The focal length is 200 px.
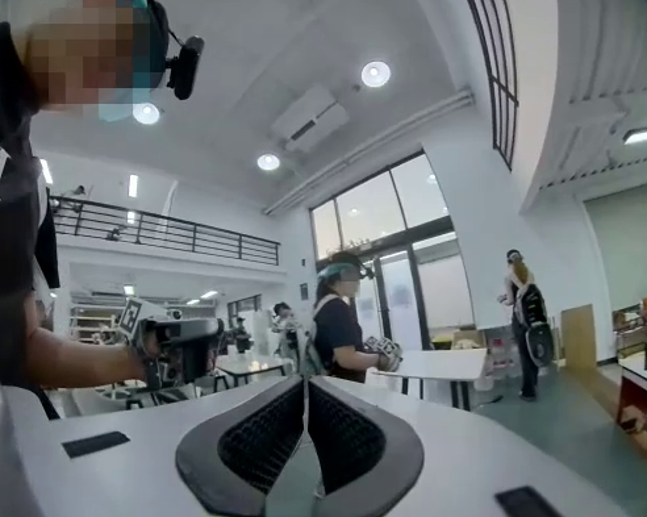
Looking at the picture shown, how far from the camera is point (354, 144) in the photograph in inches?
171.37

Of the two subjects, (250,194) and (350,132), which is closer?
(350,132)

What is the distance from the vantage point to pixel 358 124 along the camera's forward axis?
4302 mm

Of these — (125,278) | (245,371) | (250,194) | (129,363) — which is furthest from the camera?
(250,194)

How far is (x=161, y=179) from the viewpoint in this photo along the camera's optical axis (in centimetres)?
391.5

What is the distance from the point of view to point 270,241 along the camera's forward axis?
17.940ft

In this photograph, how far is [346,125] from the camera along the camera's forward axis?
435.4cm

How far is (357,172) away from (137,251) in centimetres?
489.6

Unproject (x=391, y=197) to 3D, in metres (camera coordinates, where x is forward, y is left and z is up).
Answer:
(4.280, -1.492, 1.341)

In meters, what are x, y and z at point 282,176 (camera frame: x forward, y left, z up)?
(5.700, 1.197, 2.447)

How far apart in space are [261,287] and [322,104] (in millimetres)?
4896

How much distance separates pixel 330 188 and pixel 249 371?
447.6 cm

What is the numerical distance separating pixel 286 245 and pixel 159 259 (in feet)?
10.791

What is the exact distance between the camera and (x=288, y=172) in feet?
18.362

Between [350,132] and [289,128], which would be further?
[350,132]

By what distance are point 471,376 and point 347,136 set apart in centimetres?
513.5

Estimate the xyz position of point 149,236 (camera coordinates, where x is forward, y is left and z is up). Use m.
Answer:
(3.249, 3.546, 0.549)

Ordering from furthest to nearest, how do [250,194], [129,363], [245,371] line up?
[250,194] → [245,371] → [129,363]

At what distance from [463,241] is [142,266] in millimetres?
5906

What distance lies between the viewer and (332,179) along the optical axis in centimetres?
484.4

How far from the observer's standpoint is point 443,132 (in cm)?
346.8

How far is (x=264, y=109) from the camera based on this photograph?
12.313ft

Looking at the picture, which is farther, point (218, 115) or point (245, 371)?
point (218, 115)
